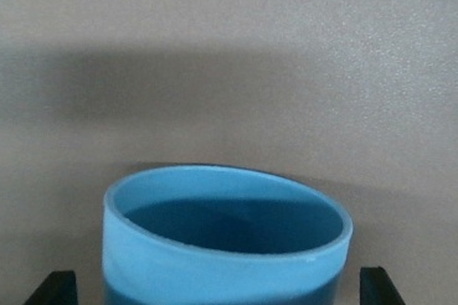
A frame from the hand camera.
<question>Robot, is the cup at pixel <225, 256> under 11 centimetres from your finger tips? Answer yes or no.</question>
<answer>yes</answer>
